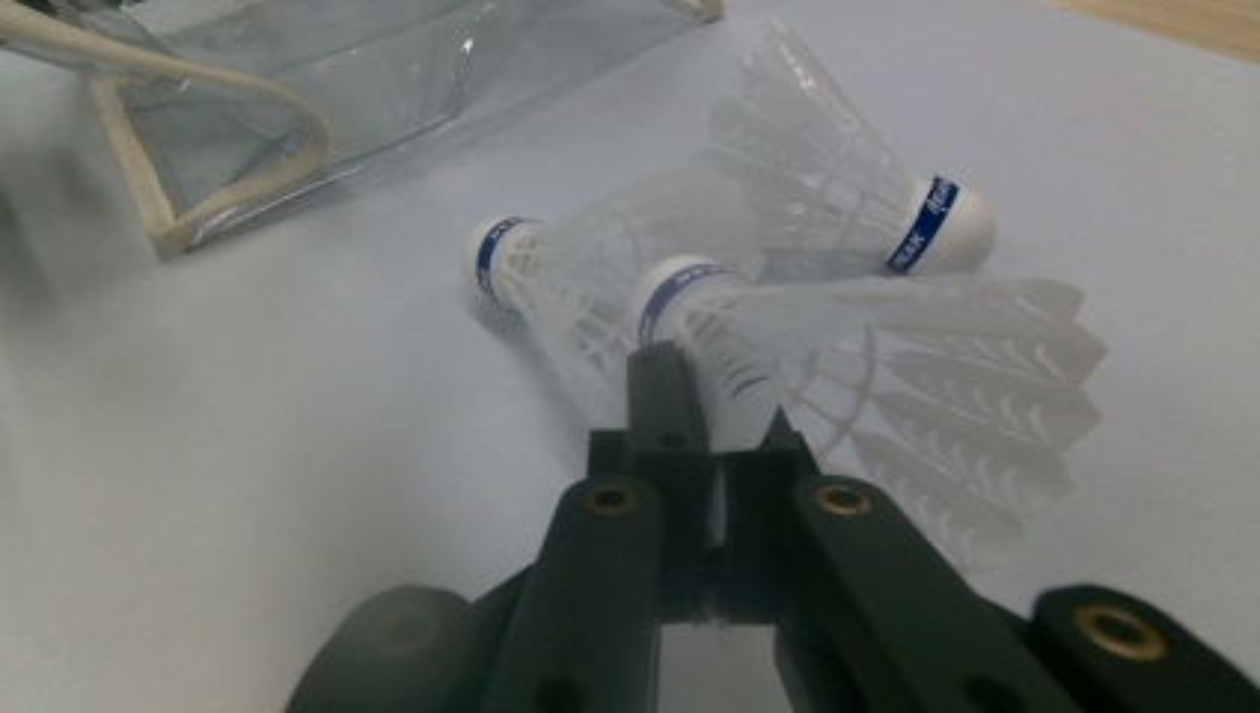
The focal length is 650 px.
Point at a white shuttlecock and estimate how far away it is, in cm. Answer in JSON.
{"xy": [860, 218], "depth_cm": 16.8}
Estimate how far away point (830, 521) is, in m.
0.067
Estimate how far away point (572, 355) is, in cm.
15.3
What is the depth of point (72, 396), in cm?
18.9
